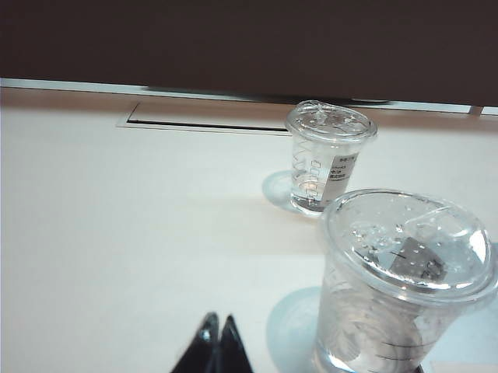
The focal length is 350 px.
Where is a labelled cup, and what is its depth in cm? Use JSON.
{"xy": [327, 159], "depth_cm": 36.9}
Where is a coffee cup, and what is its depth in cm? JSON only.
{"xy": [405, 287], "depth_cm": 16.8}
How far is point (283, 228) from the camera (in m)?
0.395
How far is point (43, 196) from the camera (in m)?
0.407
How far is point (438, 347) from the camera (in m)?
0.281
